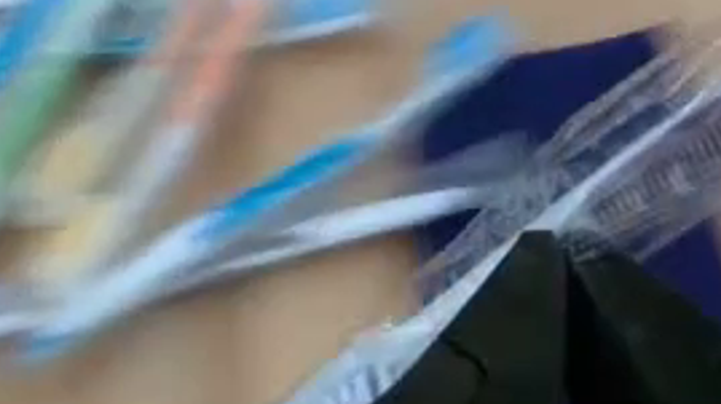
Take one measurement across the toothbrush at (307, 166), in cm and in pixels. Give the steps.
Real size ≈ 18.0 cm
Edges: (23, 360), (508, 30)
Size in pixels = √((508 - 23)² + (360 - 30)²) = 587 px
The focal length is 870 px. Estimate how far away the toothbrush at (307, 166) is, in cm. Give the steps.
Distance = focal length × real size / size in pixels = 870 × 18.0 / 587 = 26.7 cm
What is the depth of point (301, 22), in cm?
30.9
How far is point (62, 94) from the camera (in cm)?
28.7
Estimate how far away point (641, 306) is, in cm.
8.2
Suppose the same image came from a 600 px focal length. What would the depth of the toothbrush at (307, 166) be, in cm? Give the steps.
Distance = focal length × real size / size in pixels = 600 × 18.0 / 587 = 18.4 cm
